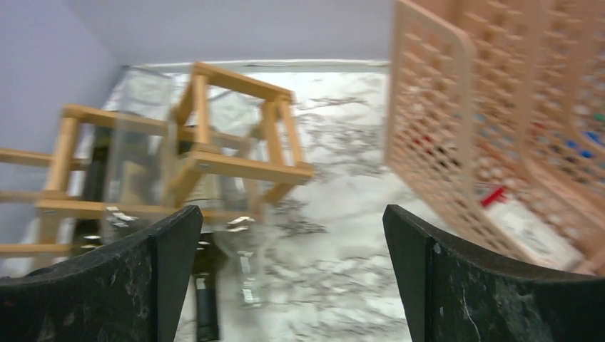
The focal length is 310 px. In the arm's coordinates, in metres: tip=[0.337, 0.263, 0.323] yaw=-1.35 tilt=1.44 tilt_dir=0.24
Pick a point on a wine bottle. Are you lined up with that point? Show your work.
Wine bottle: pixel (207, 260)
Where the gripper would land if lowered straight down: (348, 309)
Error right in the image ≈ -0.158 m
Error up in the image ≈ 0.048 m
Image right, in the arm's axes = (cos(yaw), sin(yaw)) = (cos(-1.35), sin(-1.35)) = (0.219, -0.976)
Image up, in the arm's axes = (-sin(yaw), cos(yaw)) = (0.976, 0.219)
Move = error right × image right + error up × image up = -0.158 × (0.219, -0.976) + 0.048 × (0.976, 0.219) = (0.012, 0.165) m
Goal = tip + move = (0.337, 0.263) + (0.012, 0.165) = (0.349, 0.428) m
Distance to move = √(0.012² + 0.165²) = 0.165 m
Lined up (within 0.02 m)? 0.165 ≥ 0.02, so no
